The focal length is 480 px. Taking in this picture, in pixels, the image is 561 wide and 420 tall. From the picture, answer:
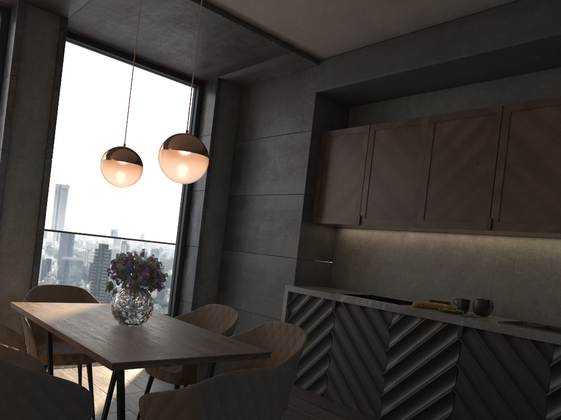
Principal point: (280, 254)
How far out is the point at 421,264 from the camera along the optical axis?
13.3 ft

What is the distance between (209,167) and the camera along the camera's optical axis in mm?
5129

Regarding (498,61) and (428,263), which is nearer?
(498,61)

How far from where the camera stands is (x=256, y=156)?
5.05 meters

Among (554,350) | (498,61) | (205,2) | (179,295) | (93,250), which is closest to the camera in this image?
(554,350)

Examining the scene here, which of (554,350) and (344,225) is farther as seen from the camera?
(344,225)

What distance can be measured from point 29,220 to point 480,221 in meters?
3.54

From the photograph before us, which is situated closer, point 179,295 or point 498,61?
point 498,61

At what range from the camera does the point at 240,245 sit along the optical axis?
5119 mm

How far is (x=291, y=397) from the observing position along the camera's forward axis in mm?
4209

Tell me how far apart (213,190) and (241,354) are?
332 cm

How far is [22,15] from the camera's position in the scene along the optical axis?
3853 mm

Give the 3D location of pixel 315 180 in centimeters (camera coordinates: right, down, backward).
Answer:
(33, -69, -456)

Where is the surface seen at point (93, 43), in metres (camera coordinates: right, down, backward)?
(-1.73, -1.96, -4.49)

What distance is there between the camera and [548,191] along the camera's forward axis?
3.05 meters

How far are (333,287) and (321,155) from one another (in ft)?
4.22

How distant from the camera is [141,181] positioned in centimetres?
494

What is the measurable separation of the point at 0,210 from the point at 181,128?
205 cm

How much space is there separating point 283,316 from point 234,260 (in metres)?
1.07

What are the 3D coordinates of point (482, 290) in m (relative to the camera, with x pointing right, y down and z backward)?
(1.53, 0.28, -3.66)

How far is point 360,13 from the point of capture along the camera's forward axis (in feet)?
11.7

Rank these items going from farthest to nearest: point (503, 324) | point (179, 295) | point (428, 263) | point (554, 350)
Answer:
1. point (179, 295)
2. point (428, 263)
3. point (503, 324)
4. point (554, 350)

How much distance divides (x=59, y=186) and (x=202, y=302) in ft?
6.02
